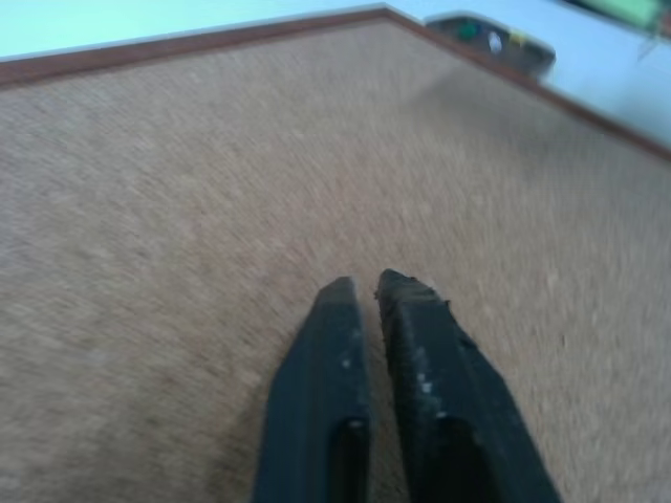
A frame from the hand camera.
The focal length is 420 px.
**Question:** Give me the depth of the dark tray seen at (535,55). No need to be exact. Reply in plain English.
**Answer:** The depth is 12 in.

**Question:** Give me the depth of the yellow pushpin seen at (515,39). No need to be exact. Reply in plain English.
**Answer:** The depth is 13 in.

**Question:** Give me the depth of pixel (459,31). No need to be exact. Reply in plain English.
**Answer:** The depth is 12 in.

